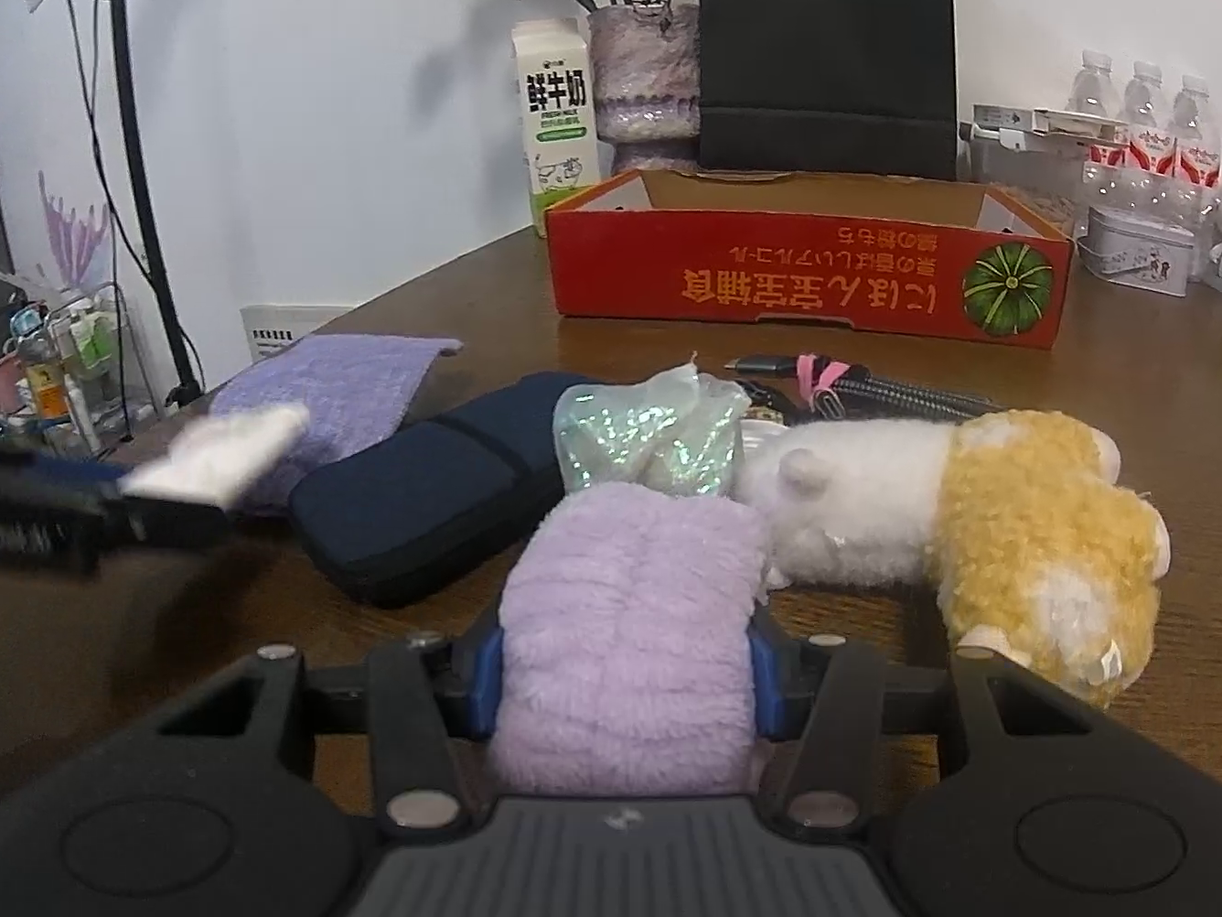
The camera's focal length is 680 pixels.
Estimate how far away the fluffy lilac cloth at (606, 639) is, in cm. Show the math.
Physical size ≈ 4.0 cm
Edge pixels: (504, 633), (747, 648)
Apparent size = √((747 - 504)² + (648 - 633)²) = 243 px
Distance = focal length × physical size / apparent size = 680 × 4.0 / 243 = 11.2 cm
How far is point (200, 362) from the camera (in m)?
1.35
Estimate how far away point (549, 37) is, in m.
0.60
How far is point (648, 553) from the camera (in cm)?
12.1
